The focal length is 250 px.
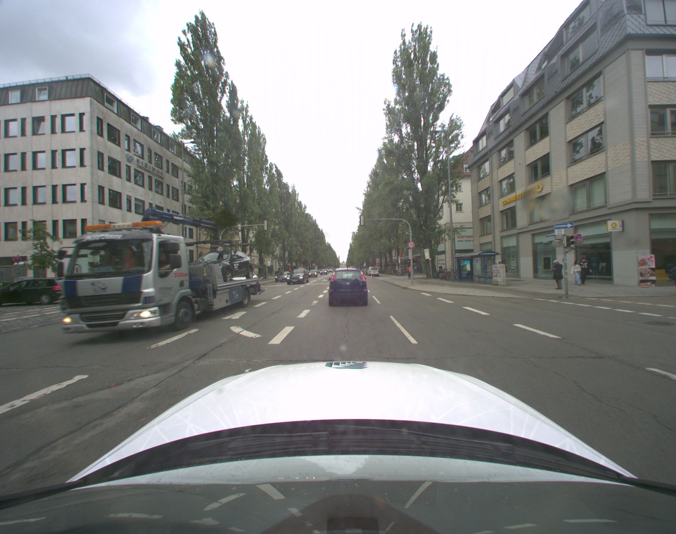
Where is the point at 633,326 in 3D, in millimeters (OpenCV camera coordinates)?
(7248, 1493, 6313)

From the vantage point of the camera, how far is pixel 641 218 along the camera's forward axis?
1519 cm

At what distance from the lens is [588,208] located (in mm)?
18033

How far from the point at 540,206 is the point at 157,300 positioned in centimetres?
2862

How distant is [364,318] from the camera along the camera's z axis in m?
7.92

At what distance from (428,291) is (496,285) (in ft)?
20.8

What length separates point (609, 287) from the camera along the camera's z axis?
15.5 m

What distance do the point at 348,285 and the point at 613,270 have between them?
18.8 meters

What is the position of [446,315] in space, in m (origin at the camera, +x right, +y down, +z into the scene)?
(3.35, 1.59, 8.18)

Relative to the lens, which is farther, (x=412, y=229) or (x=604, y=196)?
(x=412, y=229)

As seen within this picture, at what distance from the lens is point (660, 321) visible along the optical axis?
6.75 metres

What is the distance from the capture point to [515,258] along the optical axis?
26.4 metres

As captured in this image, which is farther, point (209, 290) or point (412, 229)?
point (412, 229)

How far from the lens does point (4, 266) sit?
24.5 metres

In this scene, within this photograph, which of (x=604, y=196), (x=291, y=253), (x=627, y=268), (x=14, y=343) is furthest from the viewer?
(x=291, y=253)

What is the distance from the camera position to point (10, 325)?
8684mm

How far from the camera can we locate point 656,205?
15.0m

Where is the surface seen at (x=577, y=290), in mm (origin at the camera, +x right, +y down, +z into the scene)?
(13681, 1459, 14753)

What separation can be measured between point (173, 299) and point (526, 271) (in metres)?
28.5

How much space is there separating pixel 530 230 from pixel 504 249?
14.4 ft

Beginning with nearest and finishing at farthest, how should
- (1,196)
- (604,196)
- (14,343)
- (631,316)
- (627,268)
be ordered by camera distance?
(14,343) → (631,316) → (627,268) → (604,196) → (1,196)

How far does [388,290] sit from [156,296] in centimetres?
1430

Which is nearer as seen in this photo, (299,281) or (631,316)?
(631,316)
